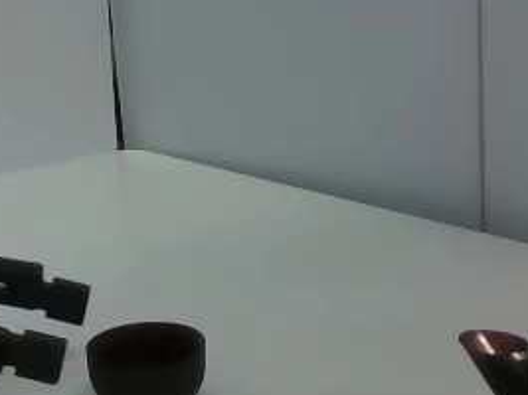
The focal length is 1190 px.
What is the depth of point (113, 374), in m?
0.494
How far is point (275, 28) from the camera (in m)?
0.863
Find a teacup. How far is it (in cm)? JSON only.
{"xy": [151, 368], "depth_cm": 49.0}
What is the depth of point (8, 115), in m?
0.984
